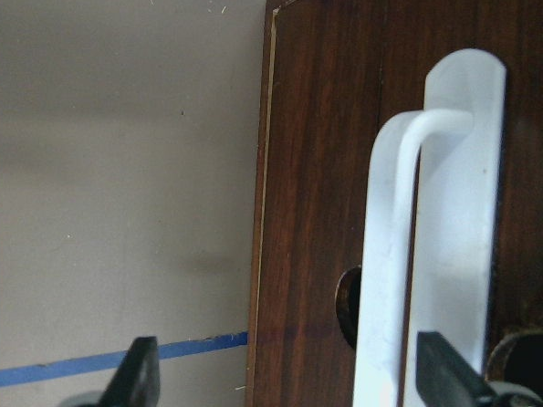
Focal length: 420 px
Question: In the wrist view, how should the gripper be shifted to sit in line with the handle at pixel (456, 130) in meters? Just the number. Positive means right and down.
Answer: +0.054, -0.079

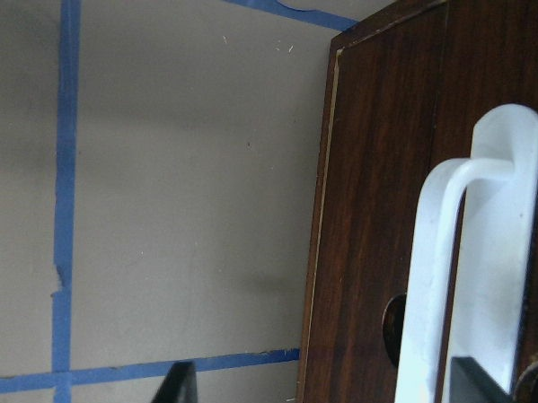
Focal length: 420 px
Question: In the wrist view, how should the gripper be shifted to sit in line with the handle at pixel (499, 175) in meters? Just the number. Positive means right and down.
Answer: +0.063, -0.074

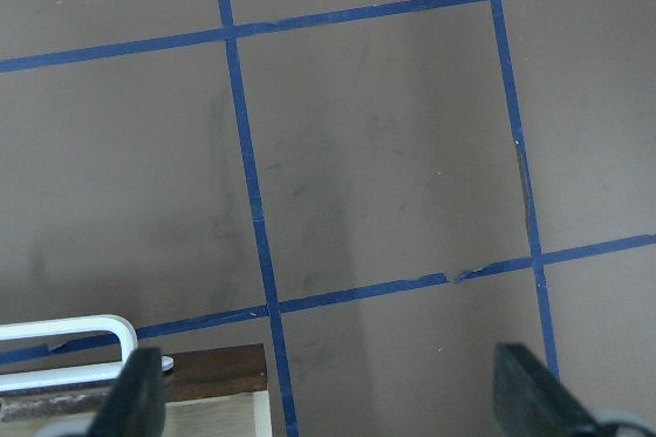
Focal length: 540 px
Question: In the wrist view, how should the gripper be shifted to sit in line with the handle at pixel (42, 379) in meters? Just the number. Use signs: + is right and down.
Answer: -0.150, +0.081

